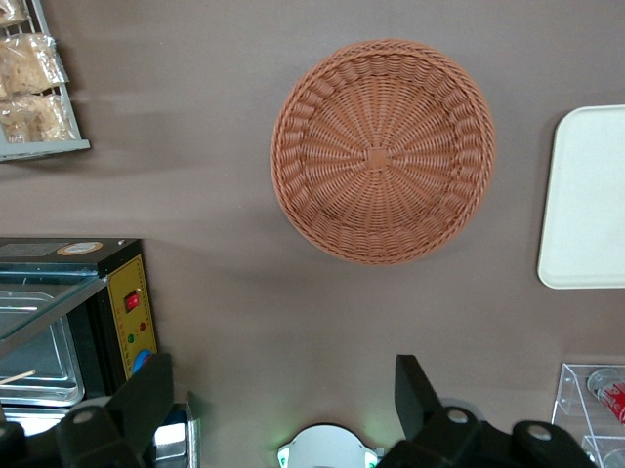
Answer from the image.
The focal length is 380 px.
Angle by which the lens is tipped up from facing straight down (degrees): 17
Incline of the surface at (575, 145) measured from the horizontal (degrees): 1
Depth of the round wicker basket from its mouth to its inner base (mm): 49
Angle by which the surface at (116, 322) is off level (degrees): 86
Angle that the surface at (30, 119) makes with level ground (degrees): 28
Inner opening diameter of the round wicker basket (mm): 274
